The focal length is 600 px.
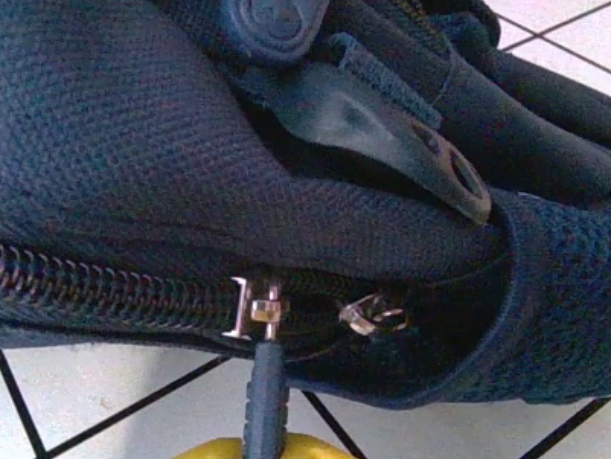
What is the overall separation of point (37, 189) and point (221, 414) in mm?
186

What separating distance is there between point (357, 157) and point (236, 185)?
0.02m

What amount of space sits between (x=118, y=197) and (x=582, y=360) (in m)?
0.10

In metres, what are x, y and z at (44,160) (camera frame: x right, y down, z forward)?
(-0.028, -0.007, 0.063)

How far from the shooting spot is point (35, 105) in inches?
2.43

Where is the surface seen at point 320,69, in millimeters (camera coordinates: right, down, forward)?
(2, -23, 88)

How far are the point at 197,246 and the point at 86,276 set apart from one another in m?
0.01

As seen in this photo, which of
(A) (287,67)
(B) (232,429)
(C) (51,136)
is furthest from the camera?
(B) (232,429)

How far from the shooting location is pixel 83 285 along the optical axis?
0.07 meters

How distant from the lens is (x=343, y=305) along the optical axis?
0.327 ft

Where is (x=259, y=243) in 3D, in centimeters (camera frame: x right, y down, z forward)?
(-0.6, 0.2, 8.3)

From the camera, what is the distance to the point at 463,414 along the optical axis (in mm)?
238

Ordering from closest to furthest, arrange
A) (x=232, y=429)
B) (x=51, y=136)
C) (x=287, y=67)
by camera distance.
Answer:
1. (x=51, y=136)
2. (x=287, y=67)
3. (x=232, y=429)

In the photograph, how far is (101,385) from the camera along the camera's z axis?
0.778ft

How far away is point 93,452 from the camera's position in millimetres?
218

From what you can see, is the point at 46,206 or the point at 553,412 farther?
the point at 553,412

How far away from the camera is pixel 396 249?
96mm

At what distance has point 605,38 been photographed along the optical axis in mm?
444

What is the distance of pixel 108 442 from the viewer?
221 mm

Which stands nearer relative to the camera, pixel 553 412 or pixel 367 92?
pixel 367 92

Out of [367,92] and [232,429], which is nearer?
[367,92]
